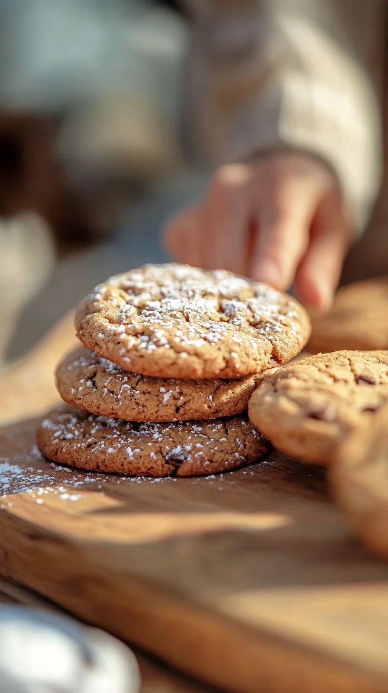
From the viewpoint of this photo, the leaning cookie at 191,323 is 30.9 cm away.
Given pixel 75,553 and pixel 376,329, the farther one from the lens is pixel 376,329.
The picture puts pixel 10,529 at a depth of 27.6 cm.
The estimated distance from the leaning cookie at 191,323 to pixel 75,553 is 9.4 cm.
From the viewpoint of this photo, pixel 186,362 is 29.3 cm away.
